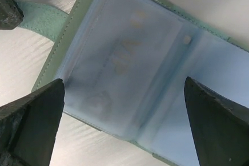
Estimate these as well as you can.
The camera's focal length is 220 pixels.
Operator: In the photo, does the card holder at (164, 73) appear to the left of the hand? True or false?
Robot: False
